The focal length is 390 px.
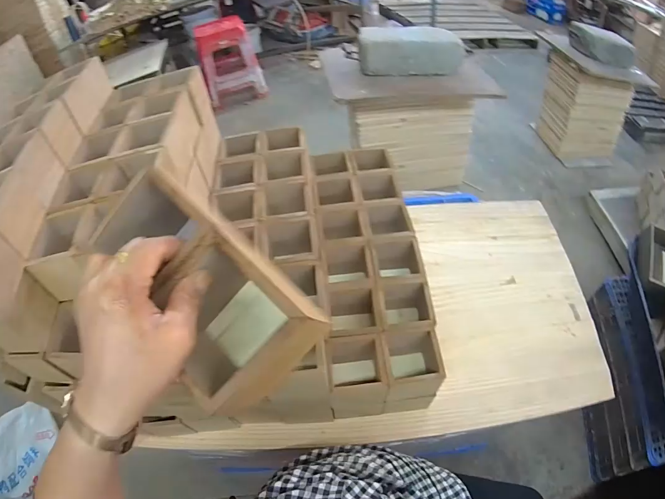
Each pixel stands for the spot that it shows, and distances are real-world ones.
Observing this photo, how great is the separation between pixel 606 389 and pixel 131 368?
904mm

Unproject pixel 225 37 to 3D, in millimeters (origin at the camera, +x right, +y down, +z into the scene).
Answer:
(-573, -1252, 1928)

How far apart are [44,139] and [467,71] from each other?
125.2 centimetres

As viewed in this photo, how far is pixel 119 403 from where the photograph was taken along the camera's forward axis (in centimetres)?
19.0

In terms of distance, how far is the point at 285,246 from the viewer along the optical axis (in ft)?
2.149

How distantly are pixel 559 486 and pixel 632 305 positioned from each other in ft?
1.947

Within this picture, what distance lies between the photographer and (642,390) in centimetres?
73.9

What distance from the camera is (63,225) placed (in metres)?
0.420

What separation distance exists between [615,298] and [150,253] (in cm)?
120.3

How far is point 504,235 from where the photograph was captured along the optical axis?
90.5 centimetres

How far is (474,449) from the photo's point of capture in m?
0.996

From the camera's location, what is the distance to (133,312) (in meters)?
0.190

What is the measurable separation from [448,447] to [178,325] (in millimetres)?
1021

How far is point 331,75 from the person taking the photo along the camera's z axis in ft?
3.831

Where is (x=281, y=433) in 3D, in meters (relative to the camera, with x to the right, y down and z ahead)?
(-0.090, 0.341, 0.655)

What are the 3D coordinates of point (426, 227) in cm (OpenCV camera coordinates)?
(23.2, -5.7, 93.3)

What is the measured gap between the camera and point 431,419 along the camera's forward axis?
0.668 meters
